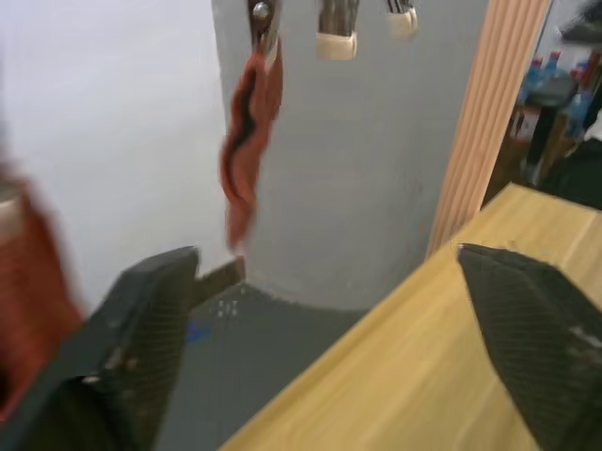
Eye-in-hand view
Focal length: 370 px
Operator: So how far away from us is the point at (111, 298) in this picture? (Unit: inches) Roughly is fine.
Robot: The point at (111, 298) sits about 3 inches away.
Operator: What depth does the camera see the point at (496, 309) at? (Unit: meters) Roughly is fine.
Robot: I'd estimate 0.08 meters.
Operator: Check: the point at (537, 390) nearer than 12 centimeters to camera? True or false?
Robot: true
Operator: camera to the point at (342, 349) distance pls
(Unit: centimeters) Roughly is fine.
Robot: That's 25 centimeters.
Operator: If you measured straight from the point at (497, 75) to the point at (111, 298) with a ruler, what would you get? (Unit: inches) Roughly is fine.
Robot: I get 14 inches.
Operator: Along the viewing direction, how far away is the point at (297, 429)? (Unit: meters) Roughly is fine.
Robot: Maybe 0.21 meters.
